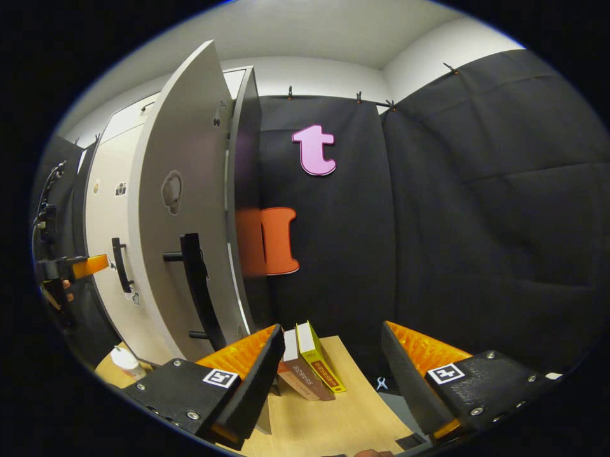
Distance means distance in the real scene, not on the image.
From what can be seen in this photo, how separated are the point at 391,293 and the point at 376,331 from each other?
289 mm

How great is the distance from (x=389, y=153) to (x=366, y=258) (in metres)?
0.697

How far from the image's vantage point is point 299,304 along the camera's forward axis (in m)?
0.942

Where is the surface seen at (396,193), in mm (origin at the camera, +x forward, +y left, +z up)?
(1030, -501, 227)

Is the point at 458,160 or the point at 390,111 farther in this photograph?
the point at 390,111

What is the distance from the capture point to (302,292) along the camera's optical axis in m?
0.944

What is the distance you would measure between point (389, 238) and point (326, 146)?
2.086 ft

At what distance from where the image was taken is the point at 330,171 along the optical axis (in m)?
0.935

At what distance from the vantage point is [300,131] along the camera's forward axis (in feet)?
2.896

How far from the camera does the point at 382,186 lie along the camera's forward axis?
100.3cm

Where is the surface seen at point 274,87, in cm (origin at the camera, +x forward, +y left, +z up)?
(91.4, 21.2, 94.4)

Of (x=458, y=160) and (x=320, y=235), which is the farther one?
(x=320, y=235)

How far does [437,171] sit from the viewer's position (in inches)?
29.70

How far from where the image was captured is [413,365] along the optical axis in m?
0.070

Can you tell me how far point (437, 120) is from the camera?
2.182 feet

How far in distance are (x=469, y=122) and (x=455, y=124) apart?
2.97 inches

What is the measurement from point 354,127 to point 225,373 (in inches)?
46.76

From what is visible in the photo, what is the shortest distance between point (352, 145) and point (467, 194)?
24.98 inches

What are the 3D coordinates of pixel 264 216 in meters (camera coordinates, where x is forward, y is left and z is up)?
(0.858, 0.174, 0.060)

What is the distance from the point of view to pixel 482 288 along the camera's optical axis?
53.3 centimetres
